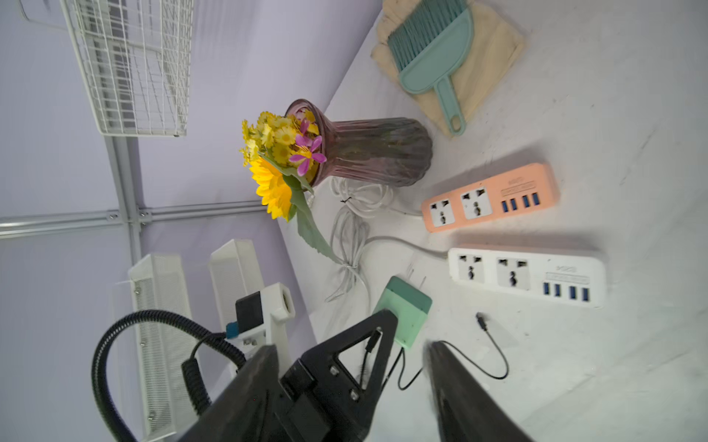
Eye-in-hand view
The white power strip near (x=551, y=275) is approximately 5.2 cm in width.
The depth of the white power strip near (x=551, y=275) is 27.0 cm.
